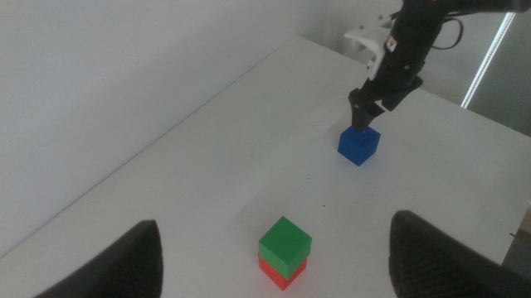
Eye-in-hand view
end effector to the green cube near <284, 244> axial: 0.30 m
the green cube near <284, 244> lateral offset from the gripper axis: Right 0.02 m
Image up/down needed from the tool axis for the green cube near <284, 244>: Down
